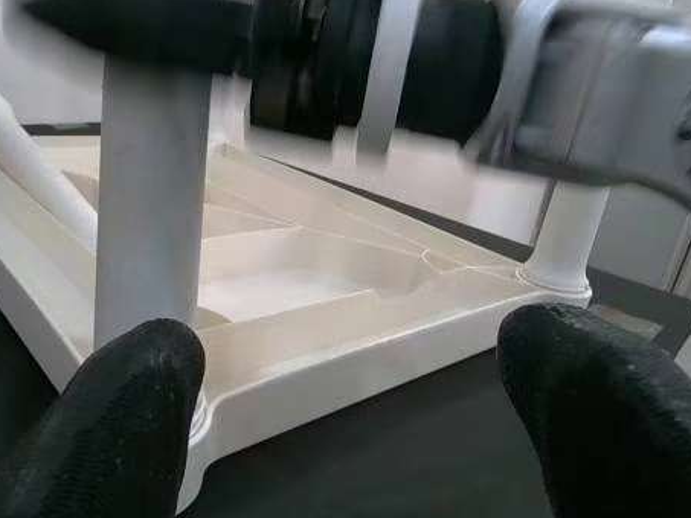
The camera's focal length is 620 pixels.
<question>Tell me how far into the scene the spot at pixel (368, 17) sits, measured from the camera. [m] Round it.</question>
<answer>0.18 m.</answer>
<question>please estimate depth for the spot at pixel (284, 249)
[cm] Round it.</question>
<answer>49 cm.</answer>
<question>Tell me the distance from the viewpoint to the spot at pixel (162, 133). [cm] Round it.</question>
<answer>21 cm.</answer>
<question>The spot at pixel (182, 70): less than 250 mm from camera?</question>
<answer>Yes.</answer>
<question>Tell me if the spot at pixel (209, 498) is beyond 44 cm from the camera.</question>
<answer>No.</answer>
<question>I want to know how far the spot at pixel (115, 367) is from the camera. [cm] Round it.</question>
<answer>8 cm.</answer>
